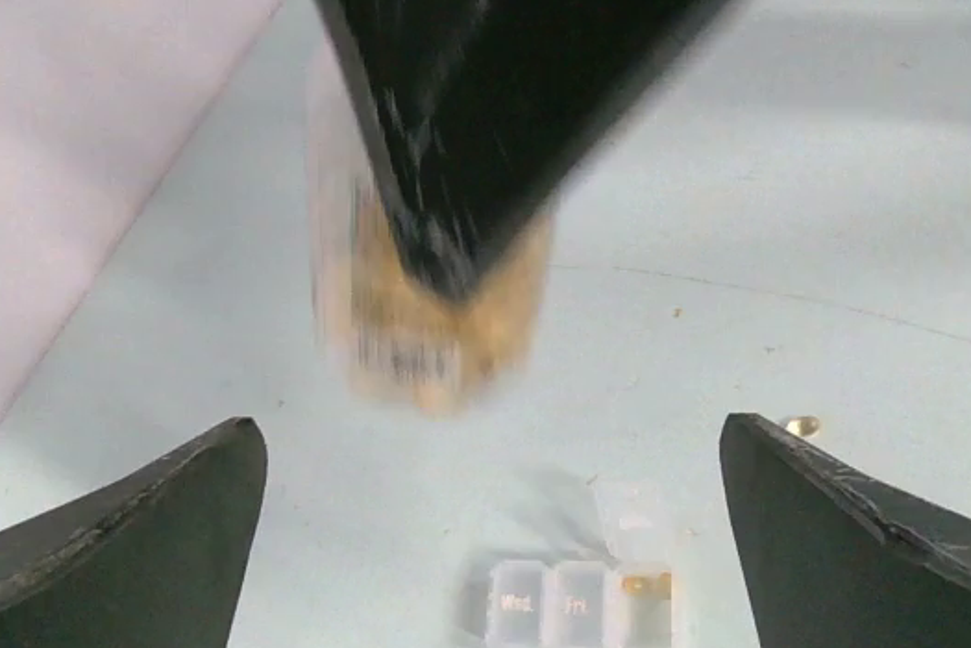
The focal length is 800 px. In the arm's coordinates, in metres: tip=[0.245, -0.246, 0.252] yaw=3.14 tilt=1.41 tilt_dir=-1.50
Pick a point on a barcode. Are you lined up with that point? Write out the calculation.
Barcode: pixel (420, 361)
Where the gripper would land if it went straight down: (720, 640)
Offset right in the picture ≈ -0.017 m
Offset up in the picture ≈ 0.021 m
Picture right, in the arm's axes = (cos(yaw), sin(yaw)) = (cos(3.14), sin(3.14)) = (-1.000, 0.002)
Picture up, in the arm's axes = (-sin(yaw), cos(yaw)) = (-0.002, -1.000)
Move = offset right * picture right + offset up * picture up = -0.017 * (-1.000, 0.002) + 0.021 * (-0.002, -1.000) = (0.017, -0.021) m
Target = tip + move = (0.245, -0.246) + (0.017, -0.021) = (0.262, -0.267) m
Length of the move = sqrt(0.017^2 + (-0.021)^2) = 0.027 m
Lined up (within 0.02 m)? 0.027 >= 0.02, so no
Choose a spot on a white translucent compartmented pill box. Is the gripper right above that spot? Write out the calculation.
White translucent compartmented pill box: pixel (566, 606)
Where the gripper would land if it went straight down: (720, 640)
Offset right in the picture ≈ -0.068 m
Offset up in the picture ≈ 0.020 m
Picture right, in the arm's axes = (cos(yaw), sin(yaw)) = (cos(3.14), sin(3.14)) = (-1.000, 0.002)
Picture up, in the arm's axes = (-sin(yaw), cos(yaw)) = (-0.002, -1.000)
Move = offset right * picture right + offset up * picture up = -0.068 * (-1.000, 0.002) + 0.020 * (-0.002, -1.000) = (0.068, -0.020) m
Target = tip + move = (0.245, -0.246) + (0.068, -0.020) = (0.313, -0.266) m
Length of the move = sqrt(0.068^2 + (-0.020)^2) = 0.071 m
Lined up (within 0.02 m)? 0.071 >= 0.02, so no
